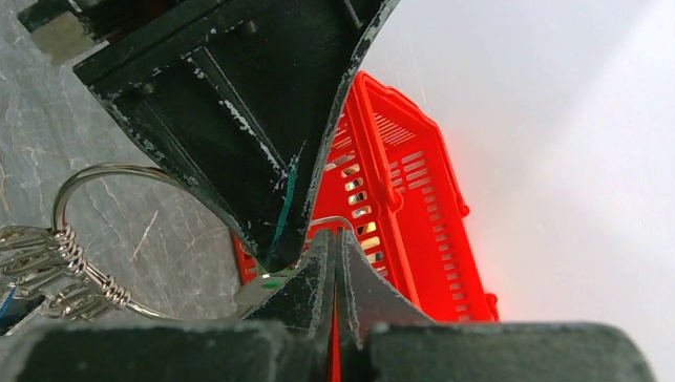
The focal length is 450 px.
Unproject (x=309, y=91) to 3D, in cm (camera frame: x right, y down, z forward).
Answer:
(-0.8, -2.7, 12.5)

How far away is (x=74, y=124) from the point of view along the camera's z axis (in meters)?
0.44

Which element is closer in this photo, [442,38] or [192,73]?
[192,73]

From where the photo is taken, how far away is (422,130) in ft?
2.35

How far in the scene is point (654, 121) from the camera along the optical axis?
2.065ft

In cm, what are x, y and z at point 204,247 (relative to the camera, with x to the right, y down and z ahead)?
(-15.9, 6.7, 54.4)

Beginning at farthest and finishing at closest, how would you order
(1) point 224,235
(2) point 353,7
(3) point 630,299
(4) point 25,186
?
(3) point 630,299, (1) point 224,235, (4) point 25,186, (2) point 353,7

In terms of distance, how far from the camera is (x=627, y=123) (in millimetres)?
643

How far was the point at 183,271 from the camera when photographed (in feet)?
1.66

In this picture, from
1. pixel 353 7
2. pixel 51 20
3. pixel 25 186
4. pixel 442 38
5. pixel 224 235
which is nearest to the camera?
pixel 51 20

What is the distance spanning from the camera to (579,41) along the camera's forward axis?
0.68 metres

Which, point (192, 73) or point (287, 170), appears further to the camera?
point (287, 170)

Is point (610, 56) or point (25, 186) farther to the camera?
point (610, 56)

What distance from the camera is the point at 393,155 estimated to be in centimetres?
75.5

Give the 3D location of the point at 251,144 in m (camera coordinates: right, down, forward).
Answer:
(-0.024, -0.013, 0.129)

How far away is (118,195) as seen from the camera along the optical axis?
0.46 metres

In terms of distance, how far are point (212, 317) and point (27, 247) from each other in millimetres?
361

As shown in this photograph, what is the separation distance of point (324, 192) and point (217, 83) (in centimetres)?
39.0

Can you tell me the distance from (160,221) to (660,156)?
66.5 cm

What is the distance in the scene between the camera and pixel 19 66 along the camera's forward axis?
0.41 metres

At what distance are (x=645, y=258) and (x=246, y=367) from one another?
2.423ft

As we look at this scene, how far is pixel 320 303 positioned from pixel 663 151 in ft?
2.33

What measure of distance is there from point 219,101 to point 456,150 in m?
0.67
